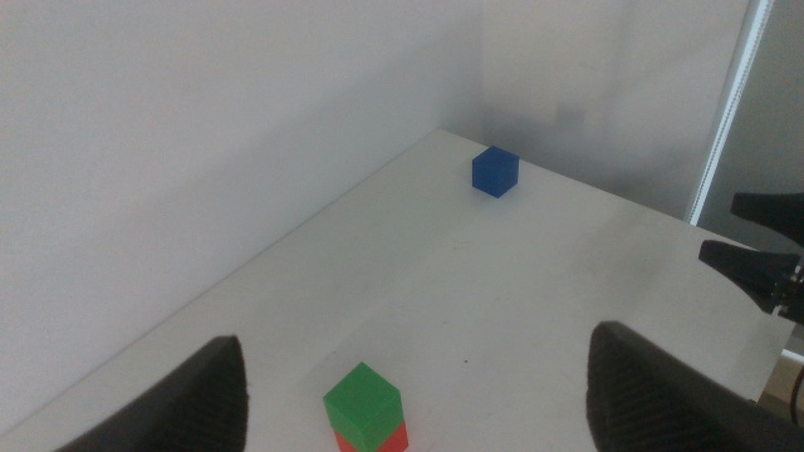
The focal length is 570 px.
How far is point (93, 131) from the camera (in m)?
0.58
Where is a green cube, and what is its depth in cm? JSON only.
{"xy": [364, 404], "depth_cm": 50.1}
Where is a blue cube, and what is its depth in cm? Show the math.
Position in the image: (495, 172)
Endpoints: (473, 163), (517, 180)
Size in the image = √((517 - 473)² + (180 - 163)²) = 47 px
Real size ≈ 7.5 cm
Distance from the camera = focal length · real size / size in the image = 570 · 7.5 / 47 = 91.0 cm
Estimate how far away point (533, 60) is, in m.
1.00
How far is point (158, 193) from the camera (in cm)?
66.9
